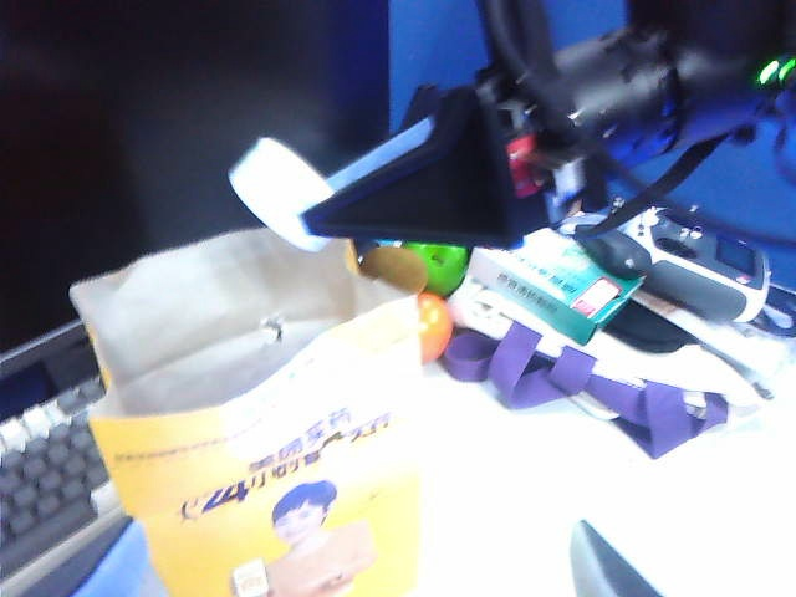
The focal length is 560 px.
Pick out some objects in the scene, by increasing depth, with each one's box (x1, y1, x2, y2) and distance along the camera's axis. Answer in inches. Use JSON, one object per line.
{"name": "yellow paper bag", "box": [72, 230, 420, 597], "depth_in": 9.6}
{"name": "black computer monitor", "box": [0, 0, 388, 354], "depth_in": 14.5}
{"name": "black computer keyboard", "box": [0, 378, 122, 596], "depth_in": 17.9}
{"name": "purple strap", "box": [443, 322, 728, 458], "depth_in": 20.0}
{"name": "green white box", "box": [468, 229, 643, 345], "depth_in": 22.4}
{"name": "black computer mouse", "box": [578, 230, 652, 279], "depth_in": 22.8}
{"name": "orange ball", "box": [418, 292, 453, 363], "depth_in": 22.8}
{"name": "gray electronic device", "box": [581, 208, 770, 322], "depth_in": 23.3}
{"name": "green ball", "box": [403, 243, 469, 297], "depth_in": 23.9}

